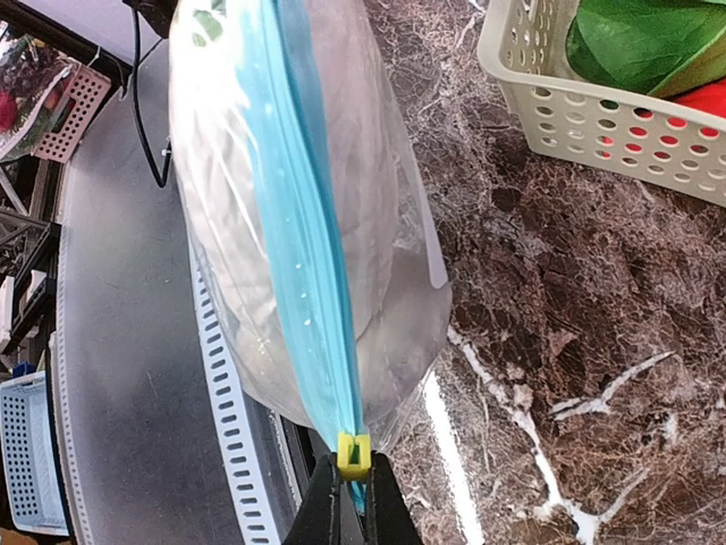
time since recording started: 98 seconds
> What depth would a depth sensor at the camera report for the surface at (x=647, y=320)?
Estimated at 0.158 m.
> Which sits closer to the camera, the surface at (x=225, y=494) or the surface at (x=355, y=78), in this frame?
That's the surface at (x=355, y=78).
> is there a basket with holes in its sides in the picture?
yes, there is
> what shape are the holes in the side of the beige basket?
round
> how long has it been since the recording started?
it's been 98 seconds since the recording started.
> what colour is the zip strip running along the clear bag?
blue
